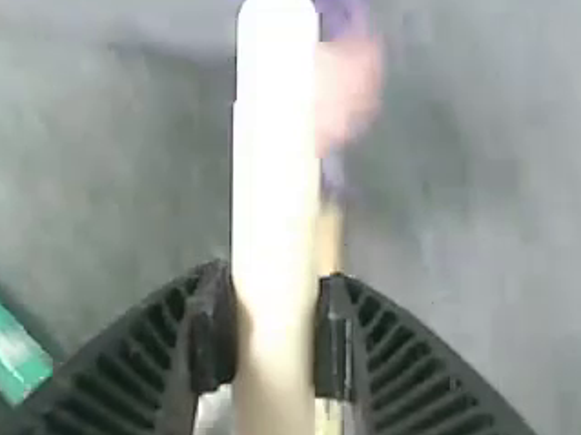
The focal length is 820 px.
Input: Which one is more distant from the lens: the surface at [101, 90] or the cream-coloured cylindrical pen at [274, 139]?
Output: surface at [101, 90]
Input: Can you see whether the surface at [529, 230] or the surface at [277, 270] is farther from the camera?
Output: surface at [529, 230]
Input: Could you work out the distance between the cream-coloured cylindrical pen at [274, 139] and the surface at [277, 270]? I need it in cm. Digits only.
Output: 2.1
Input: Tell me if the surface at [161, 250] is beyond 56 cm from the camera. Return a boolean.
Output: False
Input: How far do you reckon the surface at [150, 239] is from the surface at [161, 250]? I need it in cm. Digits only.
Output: 0.6
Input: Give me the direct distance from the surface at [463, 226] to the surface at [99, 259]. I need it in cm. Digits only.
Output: 14.5
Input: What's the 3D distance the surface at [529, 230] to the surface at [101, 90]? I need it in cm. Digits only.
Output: 18.8
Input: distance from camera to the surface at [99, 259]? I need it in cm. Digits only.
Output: 32.6
